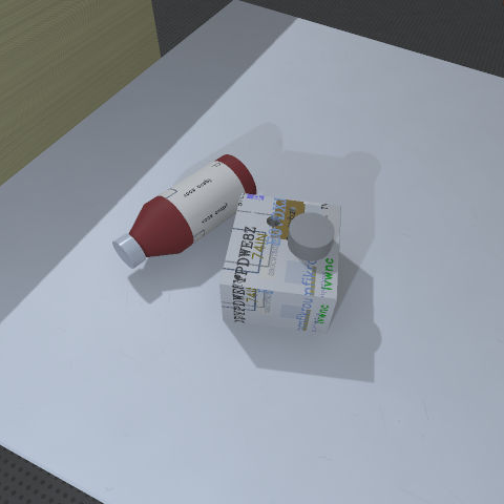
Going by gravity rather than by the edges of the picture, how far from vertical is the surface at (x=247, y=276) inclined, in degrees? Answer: 90
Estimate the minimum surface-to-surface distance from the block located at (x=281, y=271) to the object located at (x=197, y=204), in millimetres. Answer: 12
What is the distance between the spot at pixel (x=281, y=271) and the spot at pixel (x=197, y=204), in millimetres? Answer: 111
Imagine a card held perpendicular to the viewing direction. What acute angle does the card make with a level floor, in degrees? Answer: 37
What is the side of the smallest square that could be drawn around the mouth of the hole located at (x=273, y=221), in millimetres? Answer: 13
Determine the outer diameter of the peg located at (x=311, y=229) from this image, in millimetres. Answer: 38
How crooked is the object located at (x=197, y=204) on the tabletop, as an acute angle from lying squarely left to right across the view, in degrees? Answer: 45
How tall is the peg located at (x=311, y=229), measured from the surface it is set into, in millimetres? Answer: 19
